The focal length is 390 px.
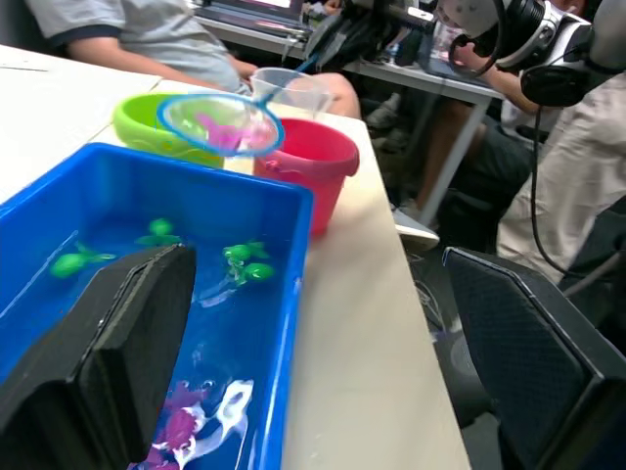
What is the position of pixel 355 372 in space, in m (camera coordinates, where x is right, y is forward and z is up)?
(0.034, 0.293, -0.105)

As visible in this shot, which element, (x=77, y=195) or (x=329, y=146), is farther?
(x=329, y=146)

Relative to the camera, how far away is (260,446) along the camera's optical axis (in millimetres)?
161

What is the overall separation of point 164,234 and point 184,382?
15.4 cm

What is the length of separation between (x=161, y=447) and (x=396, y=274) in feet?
0.911

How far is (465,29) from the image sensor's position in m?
0.377

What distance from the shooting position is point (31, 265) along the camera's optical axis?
25.7 cm

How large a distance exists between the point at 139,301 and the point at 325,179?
0.302m

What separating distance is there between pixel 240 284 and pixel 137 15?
0.848 metres

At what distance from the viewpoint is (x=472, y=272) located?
8.5 cm

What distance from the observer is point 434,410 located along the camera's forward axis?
283mm

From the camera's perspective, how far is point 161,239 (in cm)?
34.3

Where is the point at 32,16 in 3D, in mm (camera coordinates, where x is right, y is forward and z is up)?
(-634, 867, 498)

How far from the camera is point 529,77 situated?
0.374 meters

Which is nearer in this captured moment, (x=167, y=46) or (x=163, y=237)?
(x=163, y=237)

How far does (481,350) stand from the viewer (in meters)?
0.080

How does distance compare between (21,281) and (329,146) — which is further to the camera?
(329,146)

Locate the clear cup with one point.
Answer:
(291, 91)
